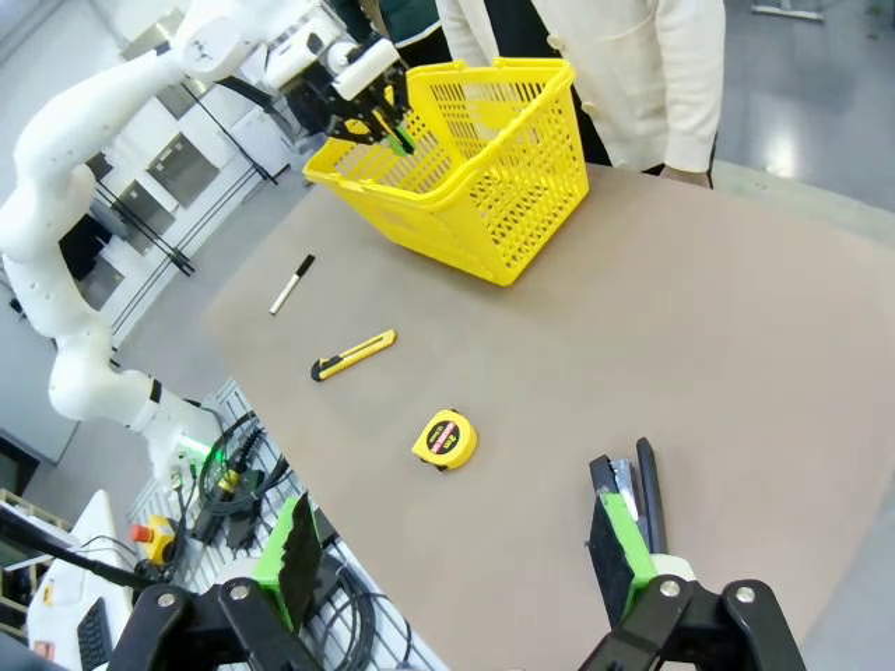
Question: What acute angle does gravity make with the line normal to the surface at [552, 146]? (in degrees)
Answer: ~83°

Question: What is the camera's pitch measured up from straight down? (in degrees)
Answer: ~47°

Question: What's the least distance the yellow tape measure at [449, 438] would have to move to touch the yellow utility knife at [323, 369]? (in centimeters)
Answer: ~17.0 cm

